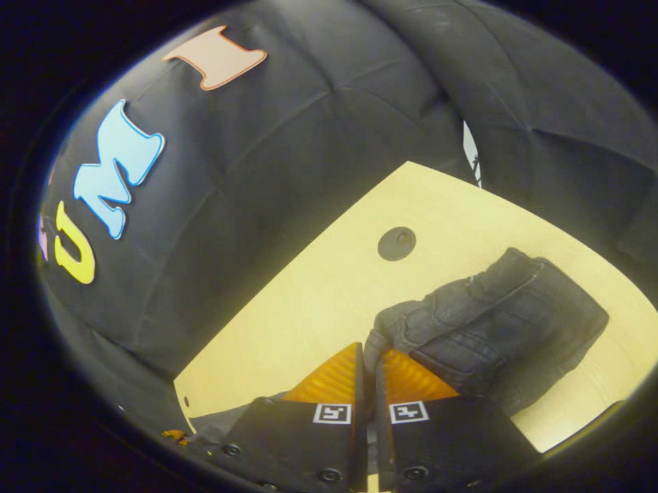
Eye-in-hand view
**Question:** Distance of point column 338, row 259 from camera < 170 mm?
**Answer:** No

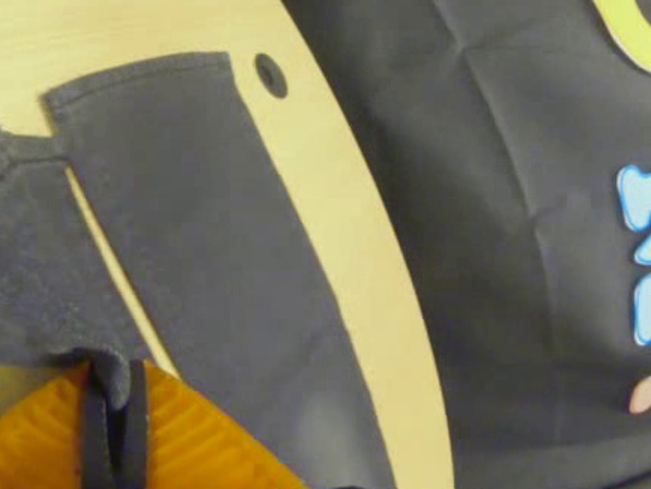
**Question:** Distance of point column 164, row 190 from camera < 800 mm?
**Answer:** Yes

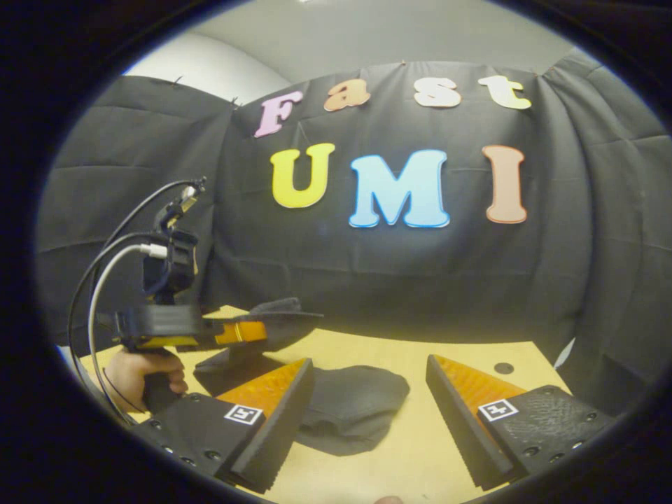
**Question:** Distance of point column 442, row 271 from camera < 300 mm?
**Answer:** No

